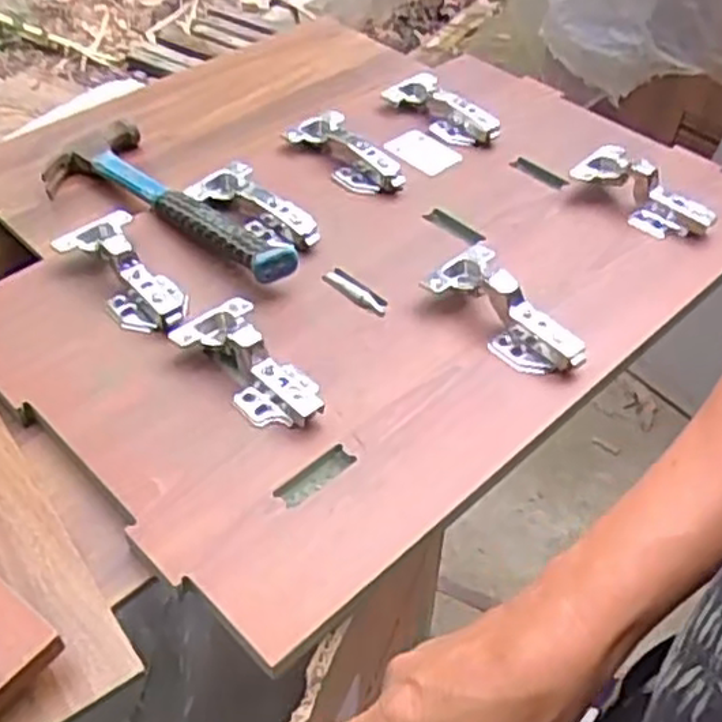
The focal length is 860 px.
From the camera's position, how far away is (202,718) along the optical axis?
30.31 inches

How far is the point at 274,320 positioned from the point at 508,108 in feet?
1.130

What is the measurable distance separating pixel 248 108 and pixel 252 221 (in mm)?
214

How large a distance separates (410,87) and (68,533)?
499 mm

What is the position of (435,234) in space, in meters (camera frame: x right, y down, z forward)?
(0.057, -0.097, 0.657)

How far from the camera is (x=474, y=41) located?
2146mm

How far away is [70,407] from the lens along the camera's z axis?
20.93 inches

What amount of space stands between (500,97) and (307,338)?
356 mm

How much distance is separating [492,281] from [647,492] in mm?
246

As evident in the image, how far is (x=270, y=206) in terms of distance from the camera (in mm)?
647

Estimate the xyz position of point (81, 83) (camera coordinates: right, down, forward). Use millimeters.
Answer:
(-601, -595, 1832)

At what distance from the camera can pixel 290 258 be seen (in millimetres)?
589

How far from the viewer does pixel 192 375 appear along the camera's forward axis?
559mm

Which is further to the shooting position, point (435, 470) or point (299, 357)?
point (299, 357)

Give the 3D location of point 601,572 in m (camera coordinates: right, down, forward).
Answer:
(0.097, 0.085, 0.346)

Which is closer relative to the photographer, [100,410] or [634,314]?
[100,410]

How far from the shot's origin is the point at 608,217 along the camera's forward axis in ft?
2.248

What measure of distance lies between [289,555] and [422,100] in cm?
46.5

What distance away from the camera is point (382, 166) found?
2.260ft

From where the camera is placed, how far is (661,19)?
3.303ft

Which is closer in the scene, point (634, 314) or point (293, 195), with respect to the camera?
point (634, 314)

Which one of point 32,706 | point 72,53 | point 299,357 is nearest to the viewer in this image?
point 32,706

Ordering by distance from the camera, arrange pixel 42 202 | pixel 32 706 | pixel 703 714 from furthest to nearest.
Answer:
1. pixel 42 202
2. pixel 32 706
3. pixel 703 714
